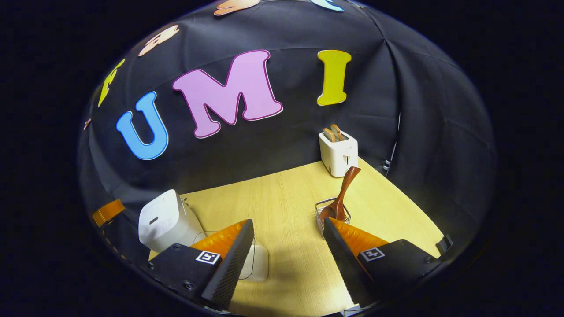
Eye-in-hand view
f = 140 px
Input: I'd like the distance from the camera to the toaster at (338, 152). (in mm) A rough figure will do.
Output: 511 mm.
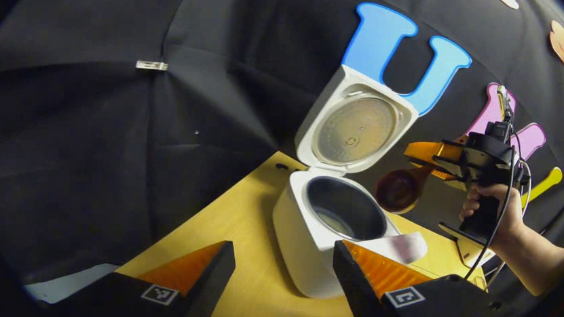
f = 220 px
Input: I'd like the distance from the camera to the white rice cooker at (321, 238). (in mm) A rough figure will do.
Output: 315 mm.
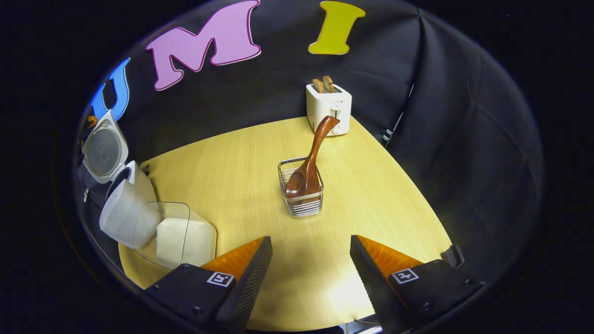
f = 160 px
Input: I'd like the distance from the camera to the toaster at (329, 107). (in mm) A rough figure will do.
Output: 441 mm.
